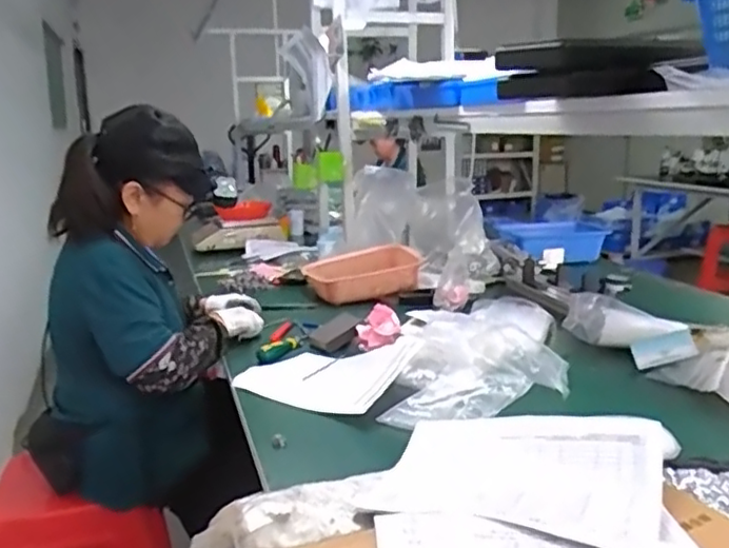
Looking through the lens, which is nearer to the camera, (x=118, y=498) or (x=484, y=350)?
(x=484, y=350)

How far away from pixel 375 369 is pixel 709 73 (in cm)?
67.2

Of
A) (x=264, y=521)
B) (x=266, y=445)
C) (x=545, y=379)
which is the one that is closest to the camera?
(x=264, y=521)

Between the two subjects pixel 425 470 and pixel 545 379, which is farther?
pixel 545 379

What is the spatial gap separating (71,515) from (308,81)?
4.330 feet

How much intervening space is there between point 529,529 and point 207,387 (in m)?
0.871

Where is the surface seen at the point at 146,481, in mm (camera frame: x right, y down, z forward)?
(-429, 408, 1328)

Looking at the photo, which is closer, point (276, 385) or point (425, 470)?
point (425, 470)

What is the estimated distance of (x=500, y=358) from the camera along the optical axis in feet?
3.681

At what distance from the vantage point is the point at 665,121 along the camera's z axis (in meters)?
0.826

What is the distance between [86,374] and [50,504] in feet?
0.883

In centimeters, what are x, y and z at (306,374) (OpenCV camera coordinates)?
(-10.5, 18.1, 121.3)

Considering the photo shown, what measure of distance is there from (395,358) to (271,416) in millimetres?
223

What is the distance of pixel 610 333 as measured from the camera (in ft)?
4.318

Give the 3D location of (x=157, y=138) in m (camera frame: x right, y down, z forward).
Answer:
(-0.365, -0.238, 1.186)

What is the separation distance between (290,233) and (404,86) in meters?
1.220

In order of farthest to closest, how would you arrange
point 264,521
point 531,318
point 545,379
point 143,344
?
1. point 531,318
2. point 143,344
3. point 545,379
4. point 264,521

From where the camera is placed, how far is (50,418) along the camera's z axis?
1.325 metres

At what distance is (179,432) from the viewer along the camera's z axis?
1.345m

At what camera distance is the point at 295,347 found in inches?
51.92

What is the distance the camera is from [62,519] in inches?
52.10

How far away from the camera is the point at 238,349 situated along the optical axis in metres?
1.337

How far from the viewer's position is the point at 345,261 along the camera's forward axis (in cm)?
176.7
